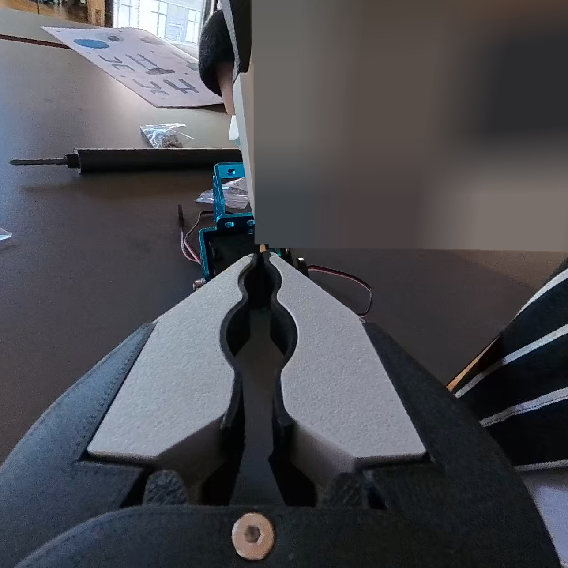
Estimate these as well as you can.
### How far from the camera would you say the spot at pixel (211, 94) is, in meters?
0.468 m.

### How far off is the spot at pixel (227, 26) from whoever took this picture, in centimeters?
14.9 cm.

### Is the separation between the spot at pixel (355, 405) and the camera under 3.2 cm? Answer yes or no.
No.

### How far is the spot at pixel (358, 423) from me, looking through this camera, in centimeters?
7.0 cm.

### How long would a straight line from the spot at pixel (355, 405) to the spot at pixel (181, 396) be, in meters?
0.037 m.

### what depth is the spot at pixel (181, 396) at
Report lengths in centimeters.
7.4 cm.

